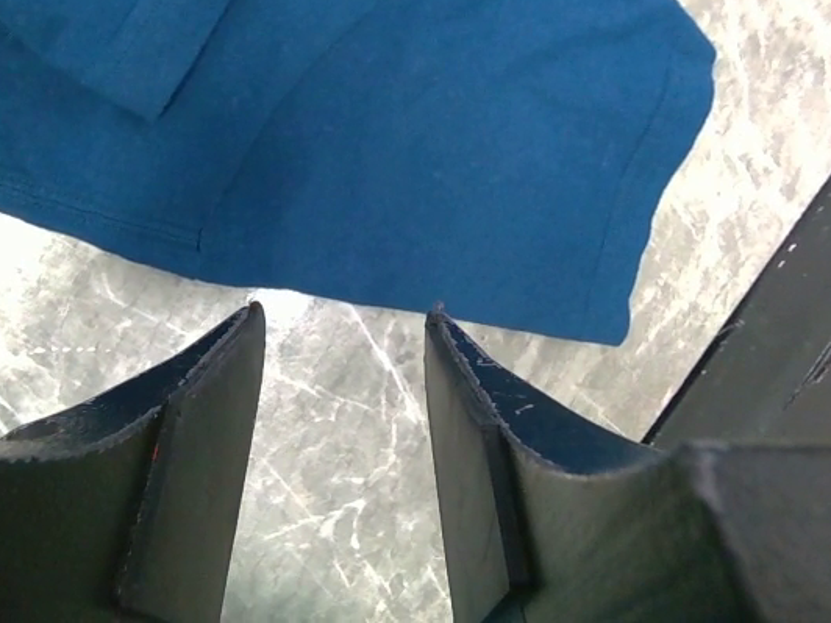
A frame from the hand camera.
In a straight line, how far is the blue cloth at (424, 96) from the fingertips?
5.1 inches.

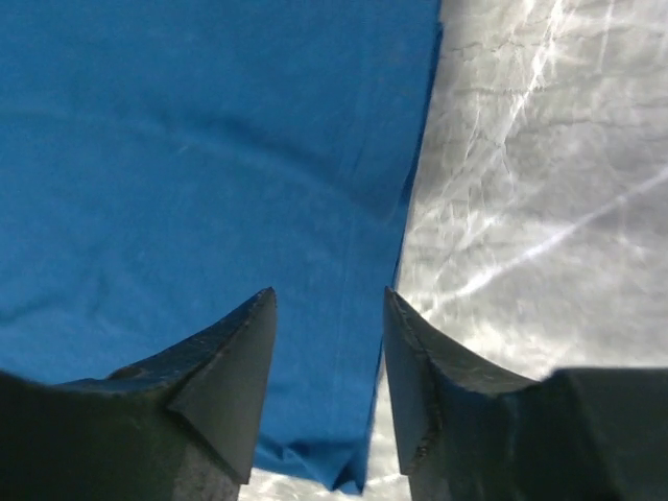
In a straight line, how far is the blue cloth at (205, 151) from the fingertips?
4.0 inches.

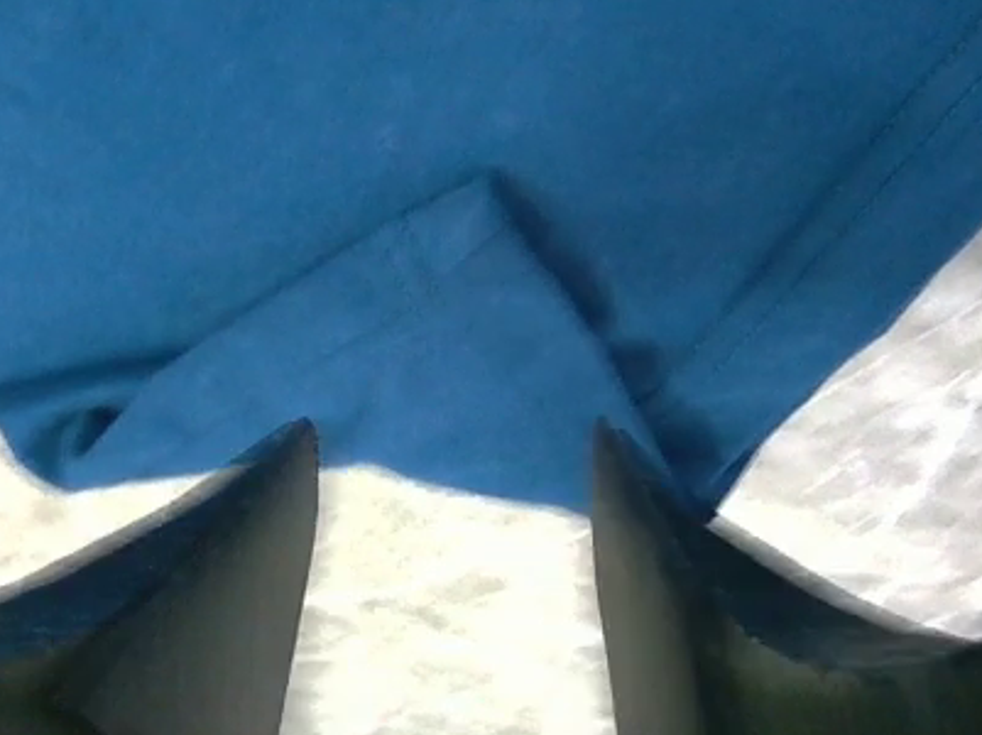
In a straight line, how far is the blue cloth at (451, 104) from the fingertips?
2.3 inches.

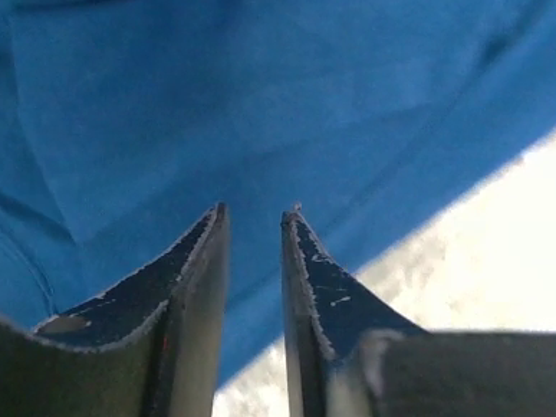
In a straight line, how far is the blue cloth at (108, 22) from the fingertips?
3.0 inches.

